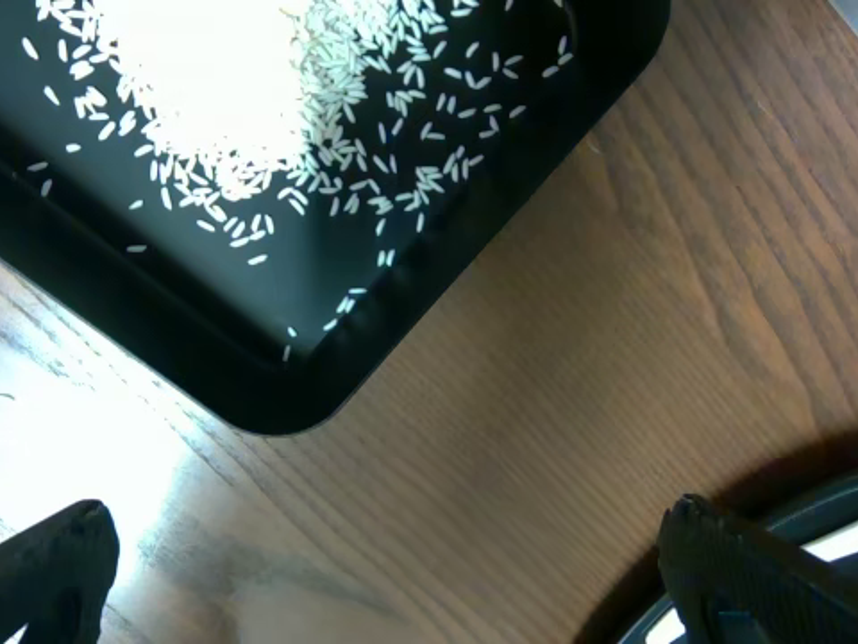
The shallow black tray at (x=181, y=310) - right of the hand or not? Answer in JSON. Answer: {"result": false}
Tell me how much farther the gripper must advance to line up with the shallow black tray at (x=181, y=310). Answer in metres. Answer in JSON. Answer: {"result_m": 0.111}
